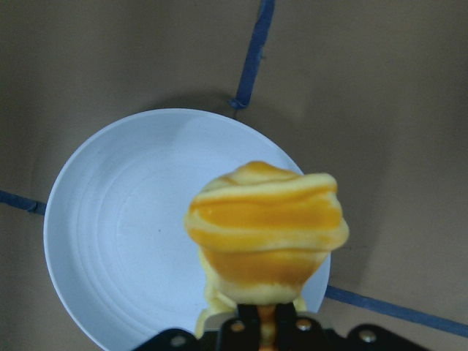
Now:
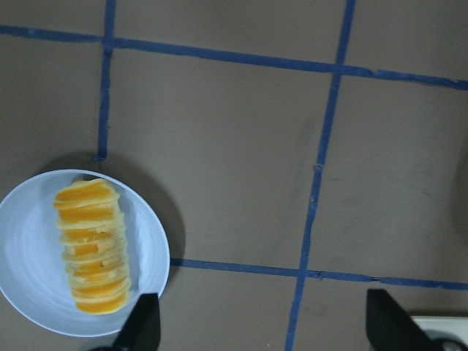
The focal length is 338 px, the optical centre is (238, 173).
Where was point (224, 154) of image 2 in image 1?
[437, 129]
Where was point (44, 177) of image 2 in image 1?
[154, 117]
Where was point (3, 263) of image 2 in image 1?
[63, 241]
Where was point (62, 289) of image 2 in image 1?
[137, 294]
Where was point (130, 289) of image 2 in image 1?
hidden
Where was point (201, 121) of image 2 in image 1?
[414, 68]
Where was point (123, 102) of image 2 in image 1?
[294, 20]
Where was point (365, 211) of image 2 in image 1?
out of view
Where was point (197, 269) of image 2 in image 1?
[344, 303]
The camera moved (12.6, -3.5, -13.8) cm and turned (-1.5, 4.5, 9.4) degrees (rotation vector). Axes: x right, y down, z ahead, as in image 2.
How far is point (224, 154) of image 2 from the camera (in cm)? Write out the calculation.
Same point in image 1: (437, 129)
Lens distortion: small
Corrected for the turn = (437, 129) rotated by (1.5, -4.5, -9.4) degrees = (394, 93)
Shift in x = 394 - 224 = 170 px
Pixels from centre = 394 - 238 = 156 px
Depth = (focal length * move right - pixels from centre * move ahead) / shift = (338 * 12.6 - 156 * (-13.8)) / 170 = (4258.8 - (-2152.8)) / 170 = 6411.6 / 170 = 37.7 cm
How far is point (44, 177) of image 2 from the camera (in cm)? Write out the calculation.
Same point in image 1: (154, 117)
Lens distortion: small
Corrected for the turn = (154, 117) rotated by (1.5, -4.5, -9.4) degrees = (116, 124)
Shift in x = 116 - 44 = 72 px
Pixels from centre = 116 - 238 = -122 px
Depth = (focal length * move right - pixels from centre * move ahead) / shift = (338 * 12.6 - (-122) * (-13.8)) / 72 = (4258.8 - 1683.6) / 72 = 2575.2 / 72 = 35.8 cm
